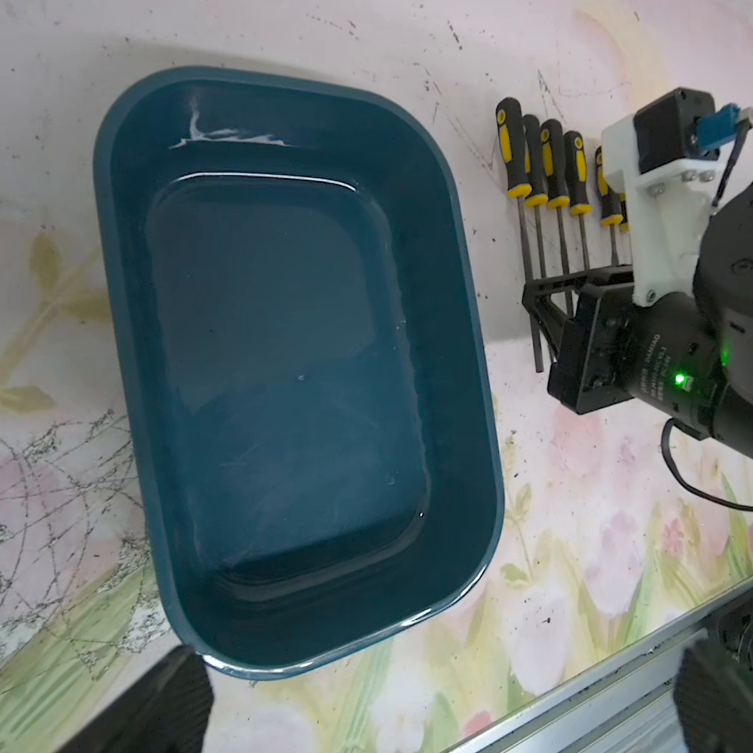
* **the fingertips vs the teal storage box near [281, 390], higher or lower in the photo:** lower
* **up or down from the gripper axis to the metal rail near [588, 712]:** down
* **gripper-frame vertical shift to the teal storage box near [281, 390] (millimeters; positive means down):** +37
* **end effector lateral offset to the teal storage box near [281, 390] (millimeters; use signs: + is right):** -91
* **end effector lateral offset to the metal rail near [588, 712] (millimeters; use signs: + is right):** +109
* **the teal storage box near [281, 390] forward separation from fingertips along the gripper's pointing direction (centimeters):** 19
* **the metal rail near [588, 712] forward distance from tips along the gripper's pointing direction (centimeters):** 17
